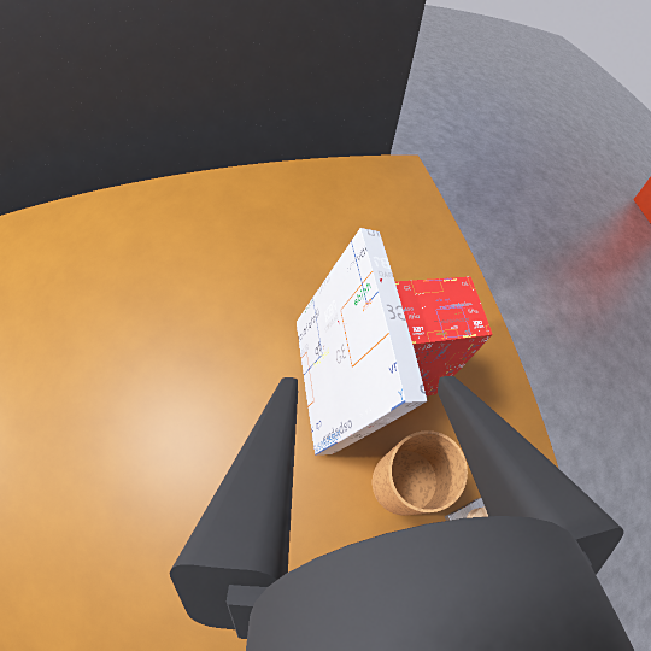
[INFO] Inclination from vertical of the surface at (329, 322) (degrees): 18
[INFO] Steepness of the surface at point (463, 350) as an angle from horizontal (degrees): 90
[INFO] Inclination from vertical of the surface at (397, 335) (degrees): 72
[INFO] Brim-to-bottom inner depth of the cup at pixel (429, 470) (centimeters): 7.2
